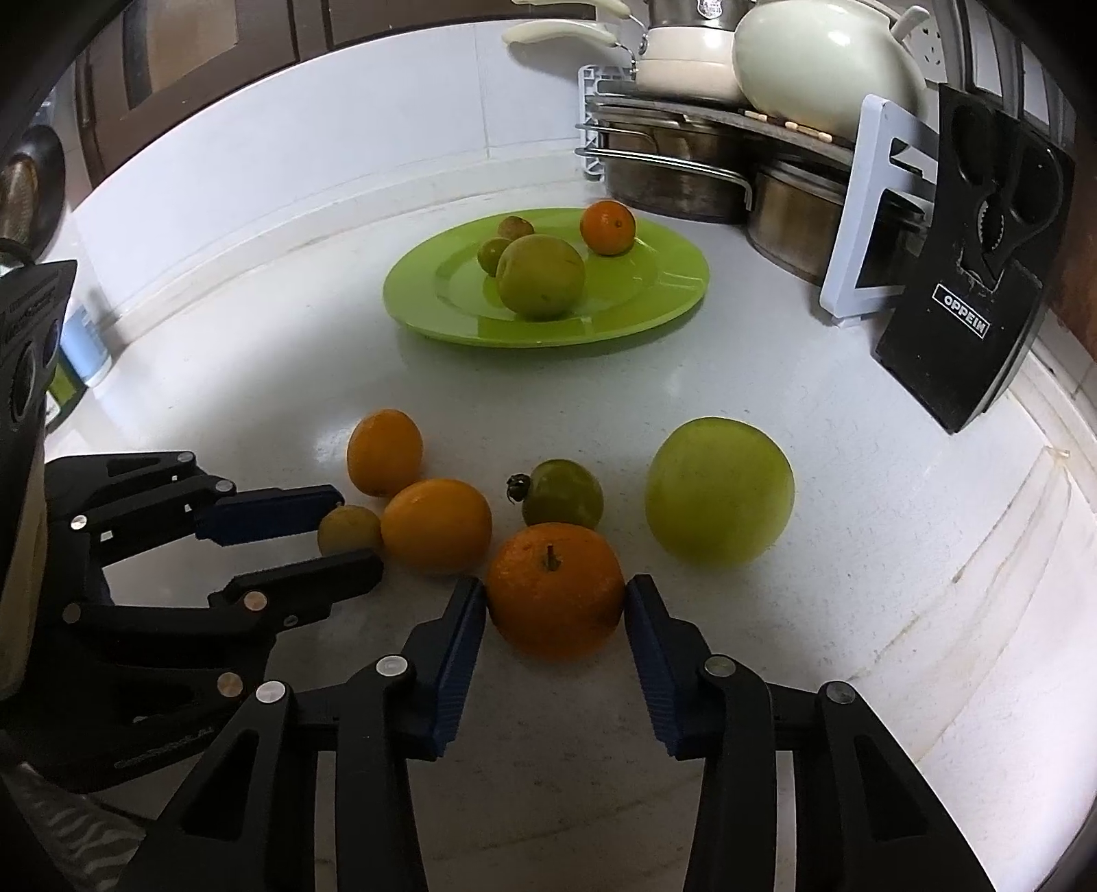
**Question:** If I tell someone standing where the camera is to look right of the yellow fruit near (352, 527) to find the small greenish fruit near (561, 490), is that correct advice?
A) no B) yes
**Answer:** B) yes

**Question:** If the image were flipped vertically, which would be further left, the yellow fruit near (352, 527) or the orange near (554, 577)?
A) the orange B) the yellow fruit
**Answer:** B) the yellow fruit

